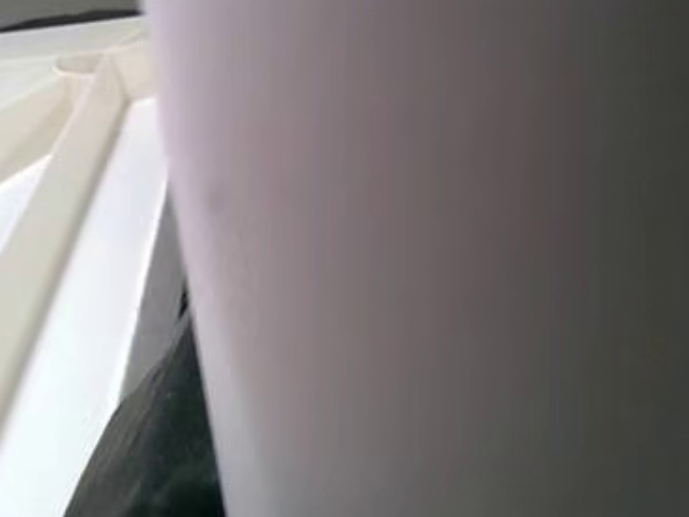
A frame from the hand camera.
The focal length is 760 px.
How far away does the spot at <328, 73> sit from the point where this was shot?
Approx. 2.0 inches.
Say the depth of the spot at <676, 124>.
Approx. 1.8 inches.
distance from camera to the spot at <521, 214>?
Approx. 2.0 inches.
Is the spot at <287, 345> in excess of 1 inch from the lens?
Yes.
Work out how far the spot at <328, 73> is from the spot at <287, 345>.
Approx. 0.9 inches.
Let me know the depth of the spot at <197, 418>.
Approx. 2.7 inches.
Find the distance between the spot at <412, 465> and the camera.
Approx. 2.4 inches.
depth from camera for the spot at <117, 489>
Approx. 2.5 inches.
